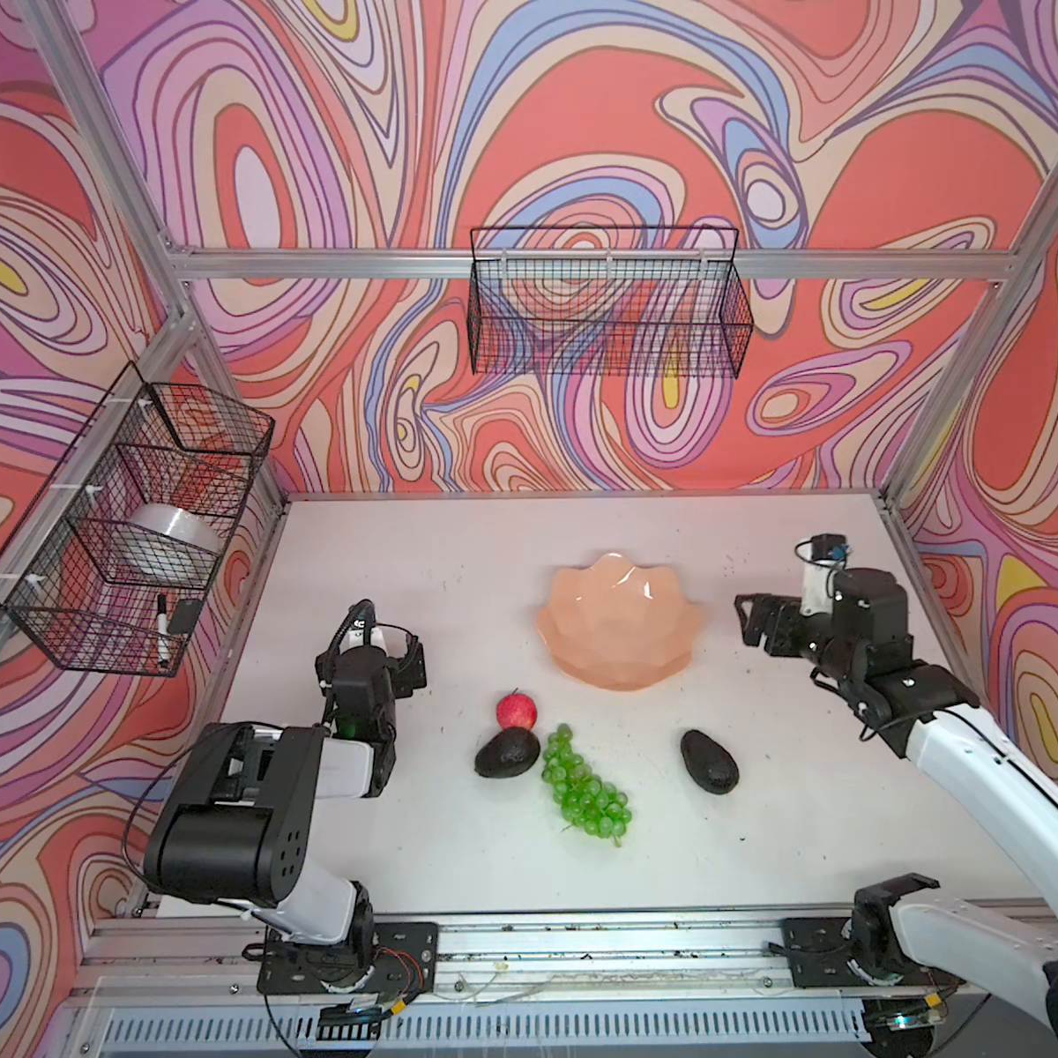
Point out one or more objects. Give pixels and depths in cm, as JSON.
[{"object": "green fake grape bunch", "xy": [599, 808], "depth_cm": 82.2}, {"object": "dark avocado", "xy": [509, 752], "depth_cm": 85.4}, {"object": "silver tape roll", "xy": [200, 532], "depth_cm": 75.3}]
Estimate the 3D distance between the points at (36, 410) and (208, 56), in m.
0.452
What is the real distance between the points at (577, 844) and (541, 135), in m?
0.908
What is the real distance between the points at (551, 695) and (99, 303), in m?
0.772
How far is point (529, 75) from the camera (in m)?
0.776
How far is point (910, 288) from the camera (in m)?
0.985
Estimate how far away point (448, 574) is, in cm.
111.7
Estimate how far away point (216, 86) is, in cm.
77.1
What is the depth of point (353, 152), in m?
0.832
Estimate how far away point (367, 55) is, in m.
0.758
